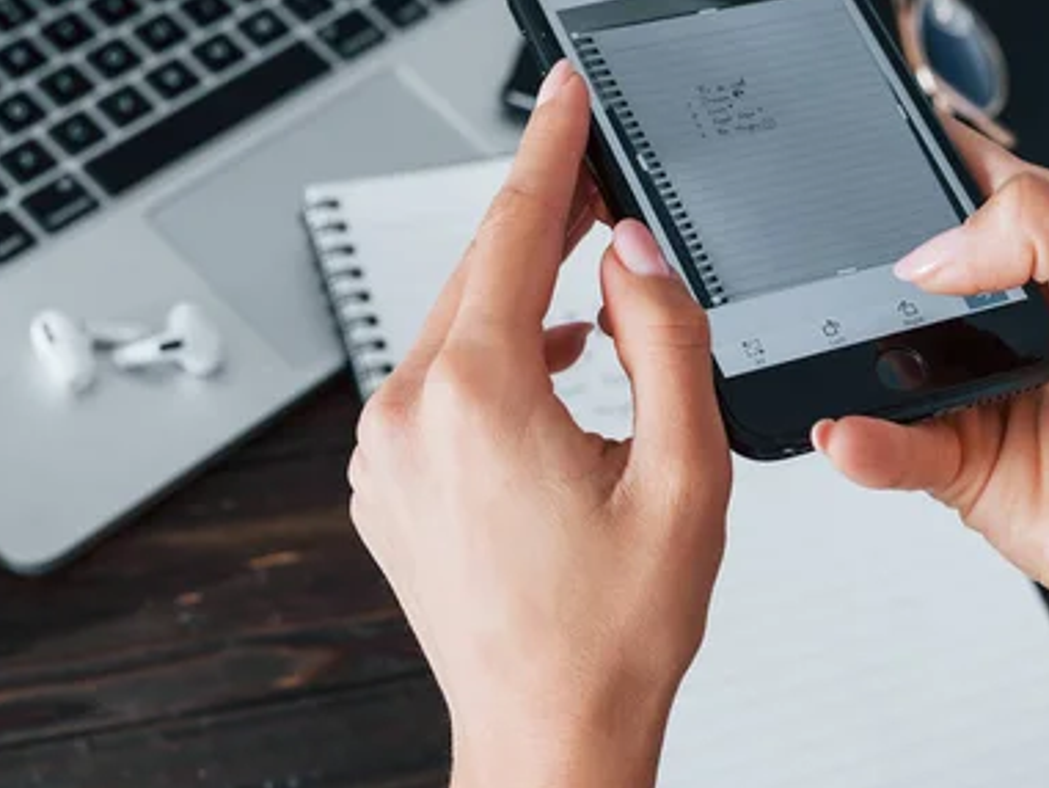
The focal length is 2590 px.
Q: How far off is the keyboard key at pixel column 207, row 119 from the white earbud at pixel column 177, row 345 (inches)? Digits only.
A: 3.5
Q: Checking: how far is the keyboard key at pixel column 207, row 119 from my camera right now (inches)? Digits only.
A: 30.4
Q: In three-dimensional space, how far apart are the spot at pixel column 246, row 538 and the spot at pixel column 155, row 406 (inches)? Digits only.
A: 1.8
